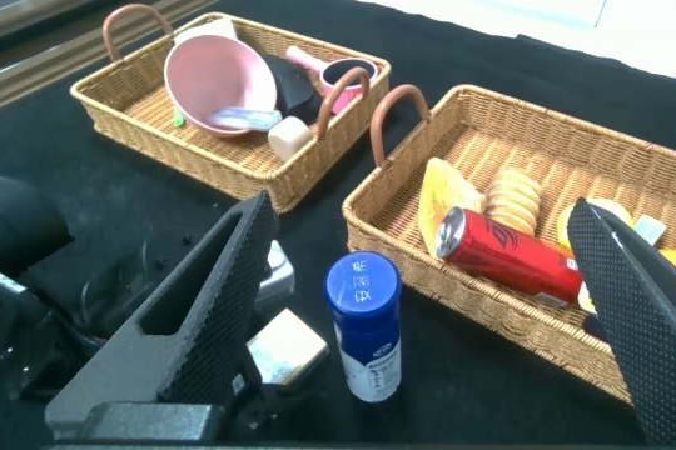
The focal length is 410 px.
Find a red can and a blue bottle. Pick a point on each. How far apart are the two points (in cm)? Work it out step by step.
Red can: pixel (502, 255), depth ≈ 37.3 cm
Blue bottle: pixel (363, 279), depth ≈ 25.8 cm
Gap across the image ≈ 12.0 cm
Depth gap = 37.3 - 25.8 = 11.5 cm
Distance = sqrt(gap across the image^2 + depth gap^2) = sqrt(12.0^2 + 11.5^2) = 16.6 cm
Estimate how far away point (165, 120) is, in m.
0.644
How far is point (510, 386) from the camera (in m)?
0.382
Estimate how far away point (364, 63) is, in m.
0.627
